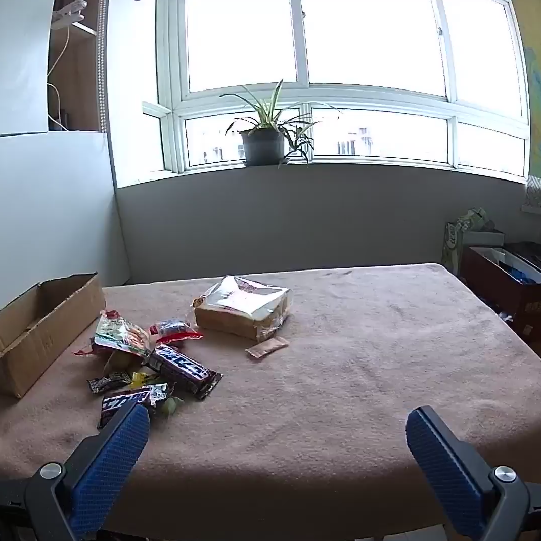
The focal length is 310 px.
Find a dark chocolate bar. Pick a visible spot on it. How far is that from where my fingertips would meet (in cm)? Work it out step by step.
Where the fingertips would meet: at (277, 402), depth ≈ 12.9 cm
Dark chocolate bar: at (168, 361), depth ≈ 29.2 cm
Forward = object depth − fingertip depth = 29.2 − 12.9 = 16.3 cm
Right of the fingertips ≈ -10.6 cm
Down from the fingertips ≈ 0.7 cm
Distance = √(forward² + right² + down²) = √(16.3² + (-10.6)² + 0.7²) = 19.5 cm
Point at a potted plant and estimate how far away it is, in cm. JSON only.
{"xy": [263, 140], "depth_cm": 82.9}
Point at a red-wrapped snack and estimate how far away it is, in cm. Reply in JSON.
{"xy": [171, 329], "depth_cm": 34.6}
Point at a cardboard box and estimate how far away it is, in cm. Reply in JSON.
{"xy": [16, 345], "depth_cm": 27.1}
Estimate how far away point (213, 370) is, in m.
0.323
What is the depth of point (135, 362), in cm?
34.0
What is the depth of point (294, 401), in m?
0.276
